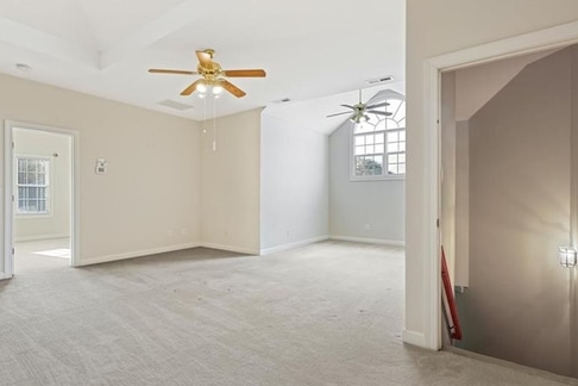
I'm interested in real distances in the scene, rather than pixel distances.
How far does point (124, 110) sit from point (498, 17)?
5425 mm

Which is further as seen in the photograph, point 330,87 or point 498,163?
point 330,87

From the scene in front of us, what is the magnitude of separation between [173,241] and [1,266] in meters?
2.91

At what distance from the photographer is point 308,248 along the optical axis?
7.37 metres

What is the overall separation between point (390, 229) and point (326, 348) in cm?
609

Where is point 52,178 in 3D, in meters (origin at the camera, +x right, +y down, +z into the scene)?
(-6.14, -0.39, 8.05)

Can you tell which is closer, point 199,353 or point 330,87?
point 199,353

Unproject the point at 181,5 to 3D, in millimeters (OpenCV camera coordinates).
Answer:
(-1058, -1819, 3189)

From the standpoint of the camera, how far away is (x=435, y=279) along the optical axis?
8.60 feet

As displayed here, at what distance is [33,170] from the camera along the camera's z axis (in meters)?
7.79

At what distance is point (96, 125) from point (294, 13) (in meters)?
3.91

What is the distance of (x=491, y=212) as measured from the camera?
427cm

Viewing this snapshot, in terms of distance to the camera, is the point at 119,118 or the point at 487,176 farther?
the point at 119,118

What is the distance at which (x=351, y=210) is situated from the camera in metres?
8.82

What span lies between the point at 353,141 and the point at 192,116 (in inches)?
167

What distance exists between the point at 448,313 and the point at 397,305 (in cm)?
47

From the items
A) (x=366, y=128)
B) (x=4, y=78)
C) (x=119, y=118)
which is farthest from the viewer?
(x=366, y=128)

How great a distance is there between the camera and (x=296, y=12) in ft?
10.2

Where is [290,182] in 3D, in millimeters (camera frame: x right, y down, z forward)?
(2, -217, 7482)

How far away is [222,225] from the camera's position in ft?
22.6

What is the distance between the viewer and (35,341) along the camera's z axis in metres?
2.42

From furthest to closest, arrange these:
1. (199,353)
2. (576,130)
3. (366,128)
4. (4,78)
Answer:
(366,128) > (4,78) > (576,130) > (199,353)

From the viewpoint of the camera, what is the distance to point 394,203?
8317 millimetres
